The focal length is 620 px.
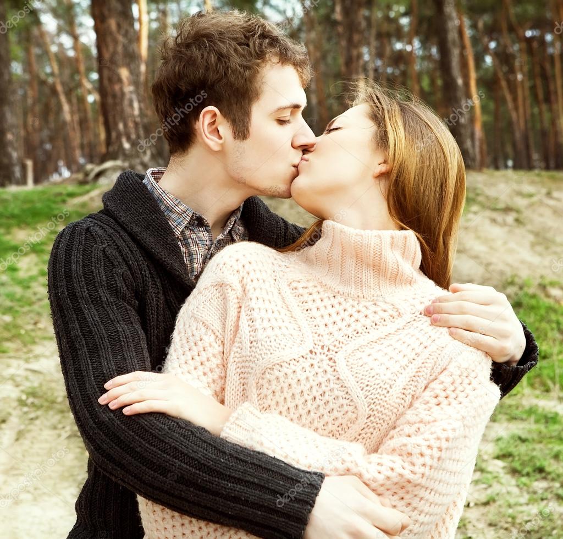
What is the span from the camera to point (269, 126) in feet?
7.96

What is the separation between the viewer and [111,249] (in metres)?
2.03

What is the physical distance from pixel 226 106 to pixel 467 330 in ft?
4.16

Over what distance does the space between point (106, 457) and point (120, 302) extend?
0.47 metres

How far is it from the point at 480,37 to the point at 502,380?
18.6m

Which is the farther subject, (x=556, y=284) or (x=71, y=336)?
(x=556, y=284)

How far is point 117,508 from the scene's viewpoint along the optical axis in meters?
2.08

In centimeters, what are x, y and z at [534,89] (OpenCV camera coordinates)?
(899, -639, 2209)

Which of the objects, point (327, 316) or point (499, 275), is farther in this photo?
point (499, 275)

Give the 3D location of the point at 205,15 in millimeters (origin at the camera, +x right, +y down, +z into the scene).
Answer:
(-321, -1069, 2617)

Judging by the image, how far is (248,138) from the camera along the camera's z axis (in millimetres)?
2418

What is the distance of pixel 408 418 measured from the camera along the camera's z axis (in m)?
1.76

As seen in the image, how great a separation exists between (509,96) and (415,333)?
17468 mm

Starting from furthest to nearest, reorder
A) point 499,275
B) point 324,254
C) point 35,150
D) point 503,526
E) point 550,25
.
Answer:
point 35,150 → point 550,25 → point 499,275 → point 503,526 → point 324,254

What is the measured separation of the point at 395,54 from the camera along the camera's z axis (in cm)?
2136

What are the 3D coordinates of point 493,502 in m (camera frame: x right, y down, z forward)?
(1.31, 1.43, 3.82)

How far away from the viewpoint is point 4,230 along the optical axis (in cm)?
618

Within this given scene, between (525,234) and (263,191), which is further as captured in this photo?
(525,234)

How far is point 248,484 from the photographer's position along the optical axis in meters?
1.63

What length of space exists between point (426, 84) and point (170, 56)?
21.0 metres

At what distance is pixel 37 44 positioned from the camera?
22188 mm

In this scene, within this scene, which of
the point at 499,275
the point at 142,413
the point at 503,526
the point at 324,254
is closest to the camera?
the point at 142,413

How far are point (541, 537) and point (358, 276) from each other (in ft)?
7.68
